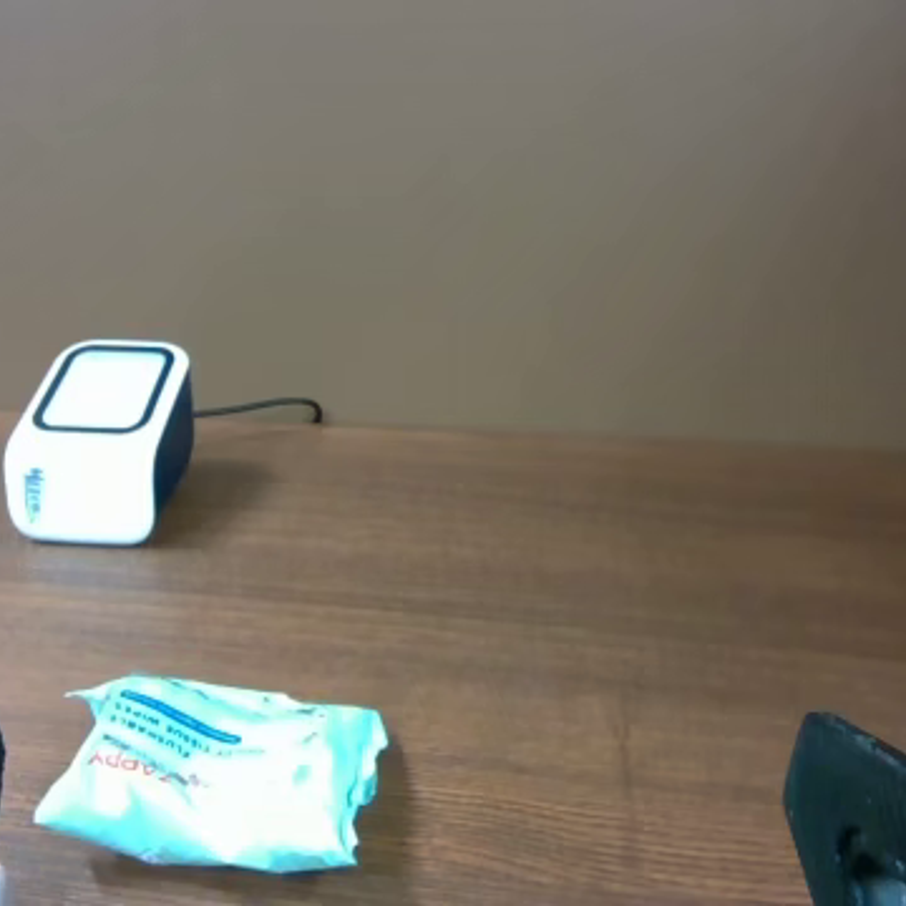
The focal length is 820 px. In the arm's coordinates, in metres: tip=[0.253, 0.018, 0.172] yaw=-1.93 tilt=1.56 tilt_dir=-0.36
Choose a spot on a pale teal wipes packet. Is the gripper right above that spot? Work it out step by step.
Pale teal wipes packet: at (220, 776)
Spot straight below the gripper: below the image
Error right in the image ~ -0.060 m
Error up in the image ~ 0.140 m
Image right, in the arm's axes = (cos(yaw), sin(yaw)) = (cos(-1.93), sin(-1.93)) = (-0.352, -0.936)
Image up, in the arm's axes = (-sin(yaw), cos(yaw)) = (0.936, -0.352)
Move = error right * image right + error up * image up = -0.060 * (-0.352, -0.936) + 0.140 * (0.936, -0.352) = (0.152, 0.007) m
New position = tip + move = (0.253, 0.018) + (0.152, 0.007) = (0.405, 0.025) m
Length of the move = sqrt(0.152**2 + 0.007**2) = 0.152 m
Lined up (within 0.02 m)? 0.152 >= 0.02, so no
